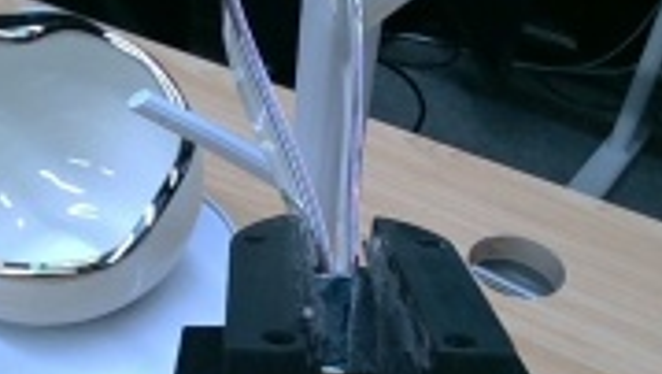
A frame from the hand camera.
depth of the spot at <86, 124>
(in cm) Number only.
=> 37.4
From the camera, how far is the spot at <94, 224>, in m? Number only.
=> 0.374
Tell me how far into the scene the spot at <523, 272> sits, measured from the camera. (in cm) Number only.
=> 44.3
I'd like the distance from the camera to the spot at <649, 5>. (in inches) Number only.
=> 75.8
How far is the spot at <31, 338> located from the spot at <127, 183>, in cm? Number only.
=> 8.5
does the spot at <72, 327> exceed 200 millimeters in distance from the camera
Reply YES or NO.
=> YES.
